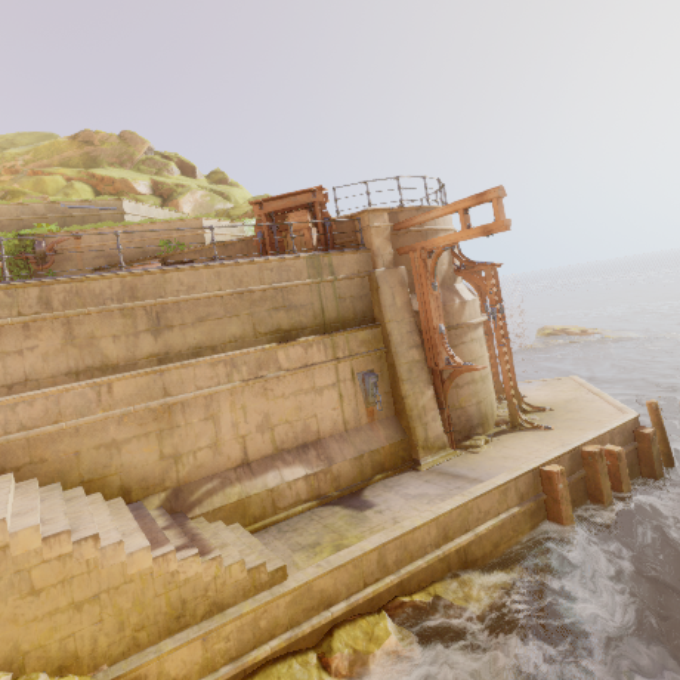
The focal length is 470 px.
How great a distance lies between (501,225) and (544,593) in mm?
7967

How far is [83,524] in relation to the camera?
719 centimetres

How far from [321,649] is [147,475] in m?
4.49

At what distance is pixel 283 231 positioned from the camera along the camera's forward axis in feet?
46.4

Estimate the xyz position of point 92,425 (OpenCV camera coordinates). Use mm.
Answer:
(-4885, 1641, 9098)

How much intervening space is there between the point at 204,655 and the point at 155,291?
21.6 feet

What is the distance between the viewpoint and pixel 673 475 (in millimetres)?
15112

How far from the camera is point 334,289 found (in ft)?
41.4

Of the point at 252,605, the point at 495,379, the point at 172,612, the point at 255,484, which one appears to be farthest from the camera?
the point at 495,379

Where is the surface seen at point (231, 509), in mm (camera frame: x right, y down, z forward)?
(-2353, 3532, 10297)

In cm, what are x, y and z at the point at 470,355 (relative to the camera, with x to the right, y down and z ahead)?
(383, 38, 1471)

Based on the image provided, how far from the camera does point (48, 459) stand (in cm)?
867

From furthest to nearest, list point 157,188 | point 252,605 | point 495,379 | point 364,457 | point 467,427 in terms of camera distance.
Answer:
point 157,188 > point 495,379 > point 467,427 > point 364,457 > point 252,605

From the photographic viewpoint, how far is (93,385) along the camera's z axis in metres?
9.08

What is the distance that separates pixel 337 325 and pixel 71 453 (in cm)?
679

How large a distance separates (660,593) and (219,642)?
913 cm

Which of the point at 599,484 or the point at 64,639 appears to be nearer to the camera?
the point at 64,639

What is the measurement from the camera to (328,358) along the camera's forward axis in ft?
40.1

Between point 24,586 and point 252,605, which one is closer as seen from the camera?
point 24,586

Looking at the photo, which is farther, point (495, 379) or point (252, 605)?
point (495, 379)

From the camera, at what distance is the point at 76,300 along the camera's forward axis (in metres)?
9.06

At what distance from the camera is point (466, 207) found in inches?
463

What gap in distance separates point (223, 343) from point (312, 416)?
288 cm
